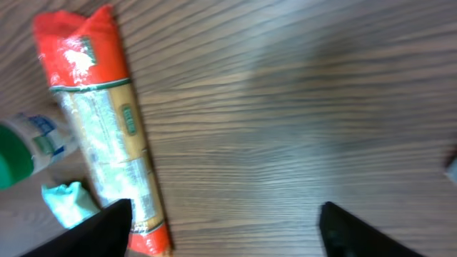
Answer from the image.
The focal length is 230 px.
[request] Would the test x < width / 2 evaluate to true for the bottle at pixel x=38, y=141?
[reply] yes
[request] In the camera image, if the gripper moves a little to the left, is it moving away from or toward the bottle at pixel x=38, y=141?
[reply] toward
